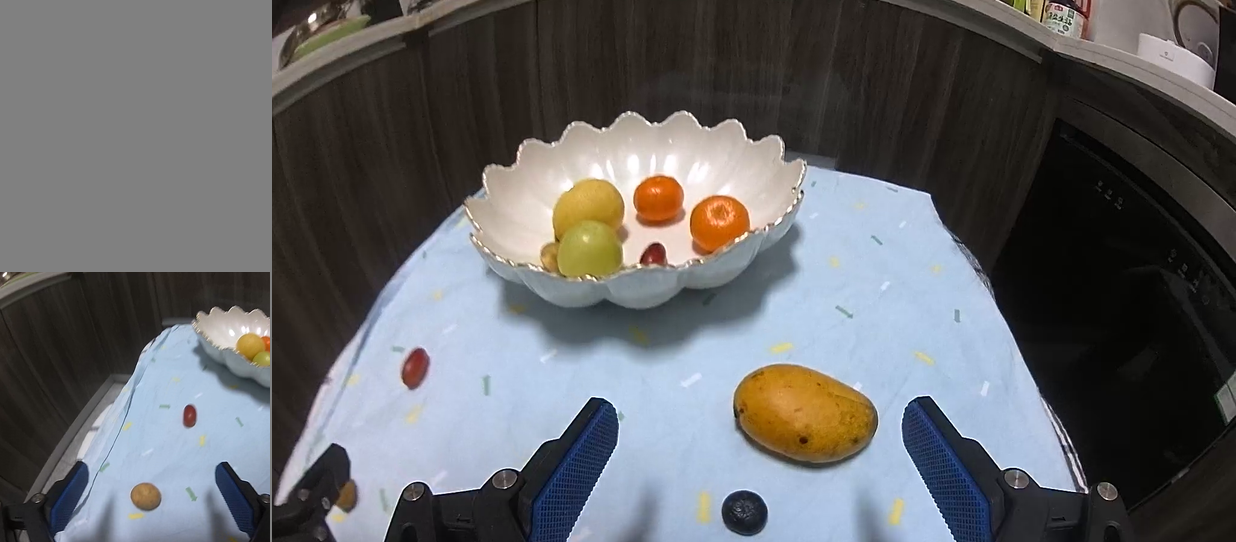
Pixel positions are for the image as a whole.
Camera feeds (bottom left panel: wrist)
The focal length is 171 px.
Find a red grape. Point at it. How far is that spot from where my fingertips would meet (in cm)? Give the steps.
Where the fingertips would meet: pixel (150, 460), depth ≈ 13.1 cm
Red grape: pixel (190, 415), depth ≈ 20.2 cm
Ahead = object depth - fingertip depth = 20.2 - 13.1 = 7.1 cm
Right of the fingertips ≈ 4.7 cm
Down from the fingertips ≈ -3.5 cm
Distance = √(ahead² + right² + down²) = √(7.1² + 4.7² + (-3.5)²) = 9.2 cm
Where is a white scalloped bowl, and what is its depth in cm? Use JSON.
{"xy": [223, 358], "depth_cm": 23.0}
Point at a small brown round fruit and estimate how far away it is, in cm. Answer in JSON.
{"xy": [145, 496], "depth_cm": 14.2}
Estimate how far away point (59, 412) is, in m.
0.726
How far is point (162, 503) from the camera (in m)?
0.150
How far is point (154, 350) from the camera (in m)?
0.331
